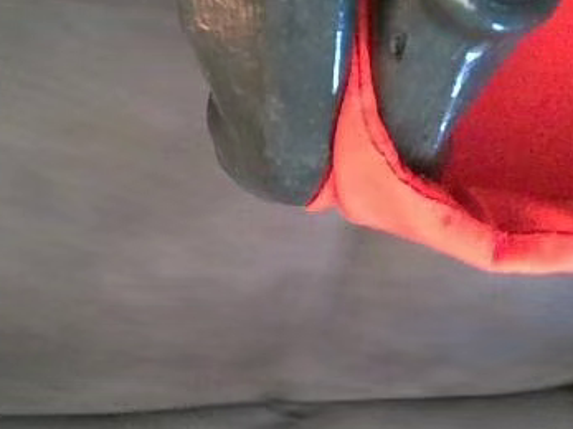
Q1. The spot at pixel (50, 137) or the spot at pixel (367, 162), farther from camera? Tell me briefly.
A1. The spot at pixel (50, 137) is the more distant one.

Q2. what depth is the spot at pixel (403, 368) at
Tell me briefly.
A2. Depth: 81 cm.

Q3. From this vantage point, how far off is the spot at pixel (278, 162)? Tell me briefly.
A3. Looks like 7 cm.

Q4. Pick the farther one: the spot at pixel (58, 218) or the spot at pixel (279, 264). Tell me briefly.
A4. It would be the spot at pixel (279, 264).

